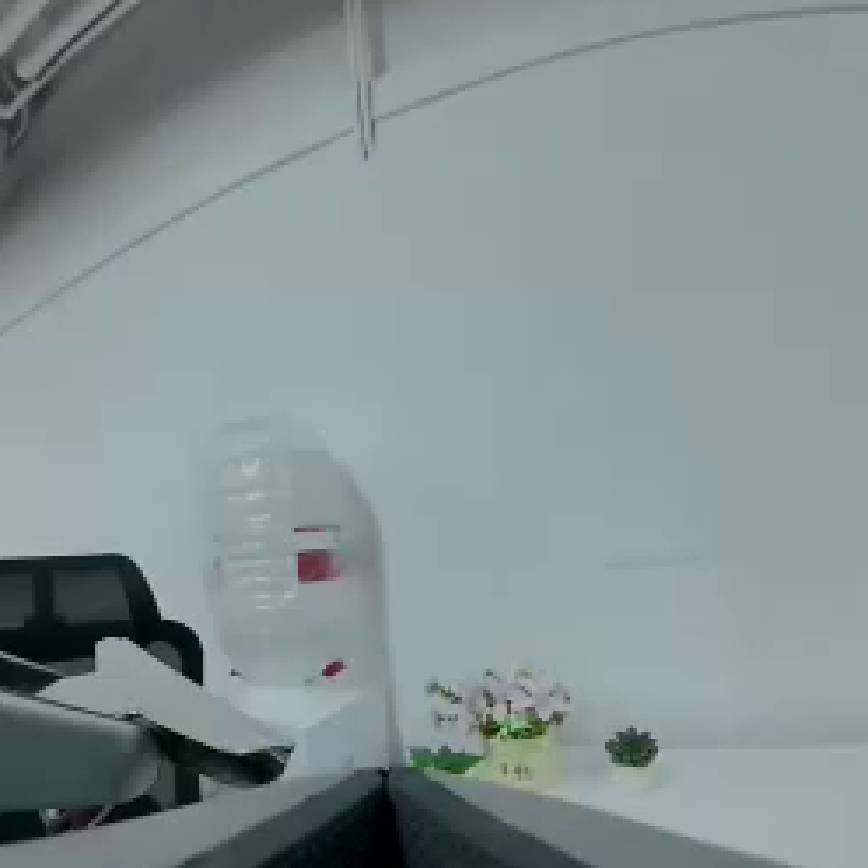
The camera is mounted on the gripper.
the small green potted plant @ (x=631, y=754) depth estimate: 63.4 cm.
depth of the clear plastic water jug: 92.7 cm.
